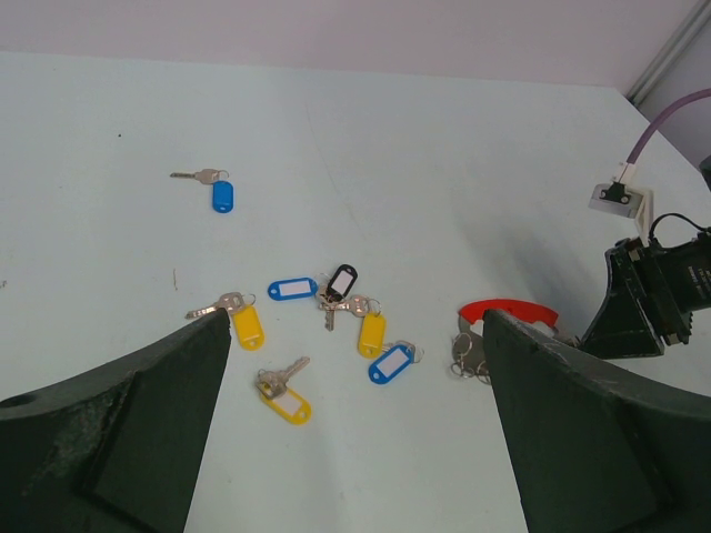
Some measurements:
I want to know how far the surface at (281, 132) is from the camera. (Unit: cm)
57.0 cm
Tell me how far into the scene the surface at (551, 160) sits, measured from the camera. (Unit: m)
0.666 m
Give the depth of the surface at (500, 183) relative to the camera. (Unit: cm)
60.4 cm
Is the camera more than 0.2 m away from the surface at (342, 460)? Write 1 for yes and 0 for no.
1
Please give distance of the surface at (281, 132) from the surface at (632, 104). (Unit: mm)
778 mm
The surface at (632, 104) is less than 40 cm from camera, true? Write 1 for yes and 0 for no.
0
